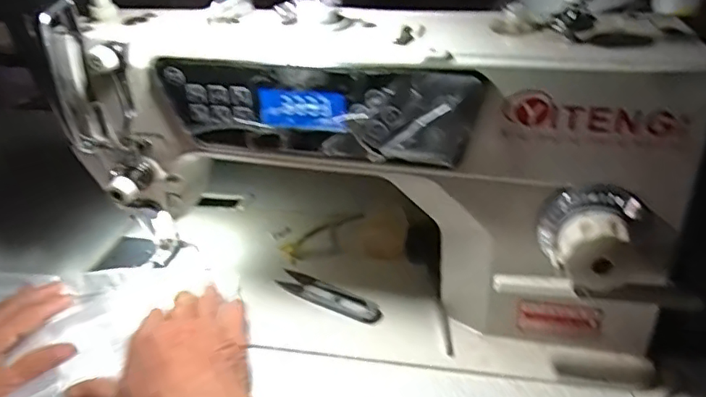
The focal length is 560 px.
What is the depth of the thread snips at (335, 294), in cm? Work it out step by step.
Edges: (275, 280), (376, 322)
True size: about 9.1 cm
Size in the image = sqrt((376 - 275)^2 + (322 - 280)^2) = 109 px
Distance from the camera = focal length * true size / size in the image = 560 * 9.1 / 109 = 46.8 cm
